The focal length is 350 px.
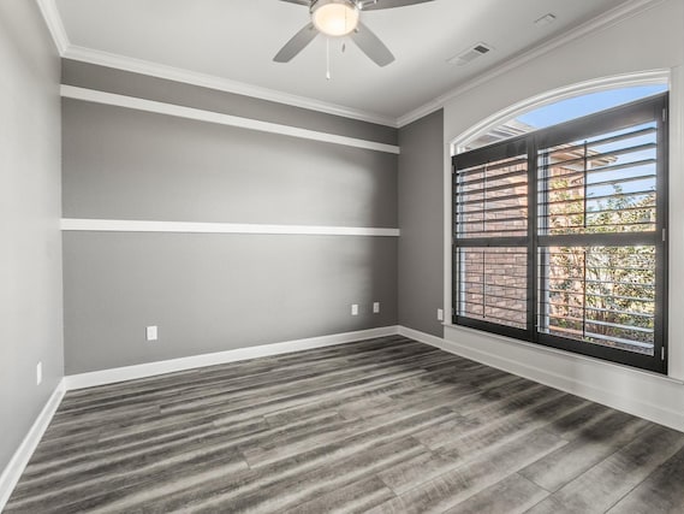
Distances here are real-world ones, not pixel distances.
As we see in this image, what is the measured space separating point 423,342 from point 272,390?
6.70ft

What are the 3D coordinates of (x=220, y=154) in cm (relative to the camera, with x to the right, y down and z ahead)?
(-119, -100, 353)

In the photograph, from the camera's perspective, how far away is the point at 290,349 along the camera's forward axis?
389 centimetres

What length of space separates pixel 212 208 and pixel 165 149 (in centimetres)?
65

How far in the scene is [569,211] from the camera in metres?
2.76

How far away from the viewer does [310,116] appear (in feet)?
13.2

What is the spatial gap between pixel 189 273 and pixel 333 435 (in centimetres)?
206

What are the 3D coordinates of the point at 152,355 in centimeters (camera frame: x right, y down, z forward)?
(-170, 89, 325)

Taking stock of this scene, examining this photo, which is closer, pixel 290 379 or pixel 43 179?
pixel 43 179

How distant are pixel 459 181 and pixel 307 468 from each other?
3.09 meters

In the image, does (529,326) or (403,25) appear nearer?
(403,25)

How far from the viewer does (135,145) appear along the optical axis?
10.4 feet

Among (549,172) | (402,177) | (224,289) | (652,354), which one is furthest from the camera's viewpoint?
(402,177)

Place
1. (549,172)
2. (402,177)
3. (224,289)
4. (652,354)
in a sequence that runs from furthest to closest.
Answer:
(402,177)
(224,289)
(549,172)
(652,354)

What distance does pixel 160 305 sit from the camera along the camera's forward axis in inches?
129

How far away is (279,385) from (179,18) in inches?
113

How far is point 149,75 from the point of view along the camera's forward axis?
3242 millimetres

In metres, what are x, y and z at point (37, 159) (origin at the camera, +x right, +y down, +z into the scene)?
(-1.91, -0.61, 2.30)

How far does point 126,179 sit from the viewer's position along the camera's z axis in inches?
124

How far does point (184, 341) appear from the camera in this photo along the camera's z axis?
11.1ft

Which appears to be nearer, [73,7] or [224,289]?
[73,7]

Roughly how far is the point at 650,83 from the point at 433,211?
2.15 meters

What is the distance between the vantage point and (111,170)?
10.1ft
